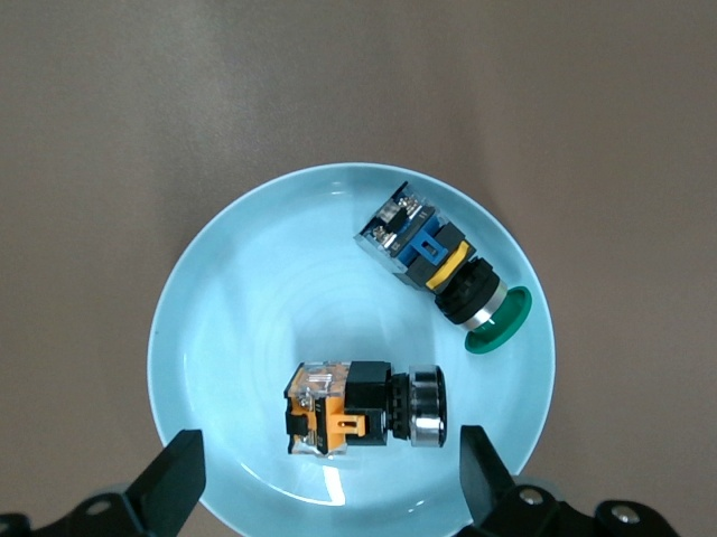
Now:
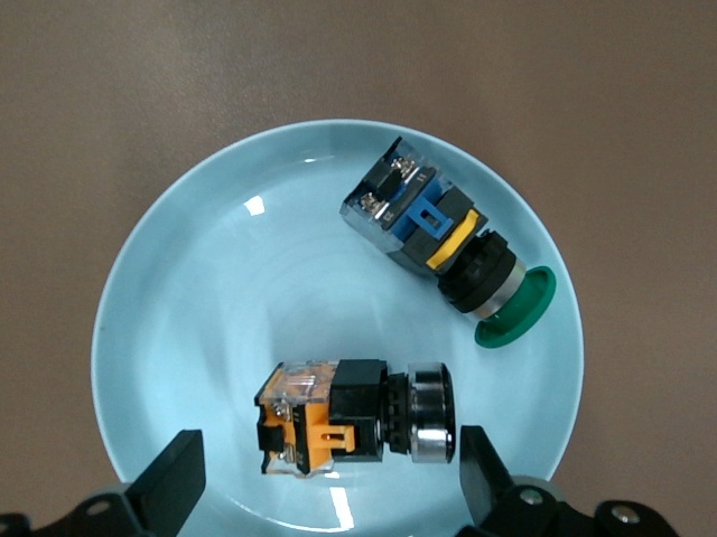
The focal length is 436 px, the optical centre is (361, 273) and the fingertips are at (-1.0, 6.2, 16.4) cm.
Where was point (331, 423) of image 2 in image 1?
[346, 413]
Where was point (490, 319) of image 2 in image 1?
[477, 330]
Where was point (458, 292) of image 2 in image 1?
[451, 307]
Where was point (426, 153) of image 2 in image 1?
[427, 194]
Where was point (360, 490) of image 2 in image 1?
[366, 470]
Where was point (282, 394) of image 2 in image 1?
[306, 389]
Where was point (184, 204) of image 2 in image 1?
[225, 230]
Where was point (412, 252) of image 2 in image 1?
[414, 275]
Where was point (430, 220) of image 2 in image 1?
[429, 250]
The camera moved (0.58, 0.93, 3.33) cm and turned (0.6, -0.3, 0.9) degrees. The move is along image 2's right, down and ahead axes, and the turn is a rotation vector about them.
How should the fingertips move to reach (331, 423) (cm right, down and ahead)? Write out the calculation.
In image 1: (346, 413)
Lens distortion: small
With the camera's turn undone = (346, 413) rotated by (-0.6, 0.3, -0.9) degrees = (350, 418)
Disparity in x = 350 - 331 = 19 px
Pixels from centre = 350 - 361 = -11 px
Depth = (focal length × move right - pixels from centre × move ahead) / disparity = (436 × 0.58 - (-11) × 3.33) / 19 = (252.88 - (-36.63)) / 19 = 289.51 / 19 = 15.2 cm
Right of the camera = (x - centre x) × depth / focal length = (331 - 361) × 15.2 / 436 = -1.0 cm
Down from the camera = (y - centre y) × depth / focal length = (423 - 273) × 15.2 / 436 = 5.2 cm
From the fingertips = (right, down, depth) - fingertips = (-1.0, 5.2, 15.2) - (-1.0, 6.2, 16.4) = (0.0, -1.0, -1.2) cm
If I closed now, would that point be between the fingertips? maybe
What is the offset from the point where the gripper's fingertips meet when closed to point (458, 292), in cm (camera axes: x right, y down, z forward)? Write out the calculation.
In image 1: (451, 307)
Lens distortion: small
With the camera's turn undone = (451, 307) rotated by (-0.6, 0.3, -0.9) degrees = (454, 310)
Disparity in y = 310 - 292 = 18 px
Pixels from centre = 310 - 273 = 37 px
Depth = (focal length × move down - pixels from centre × move ahead) / disparity = (436 × 0.93 - 37 × 3.33) / 18 = (405.48 - 123.21) / 18 = 282.27 / 18 = 15.7 cm
Right of the camera = (x - centre x) × depth / focal length = (458 - 361) × 15.7 / 436 = 3.5 cm
Down from the camera = (y - centre y) × depth / focal length = (292 - 273) × 15.7 / 436 = 0.7 cm
From the fingertips = (right, down, depth) - fingertips = (3.5, 0.7, 15.7) - (-1.0, 6.2, 16.4) = (4.5, -5.5, -0.7) cm
If I closed now, would that point be between the fingertips? no
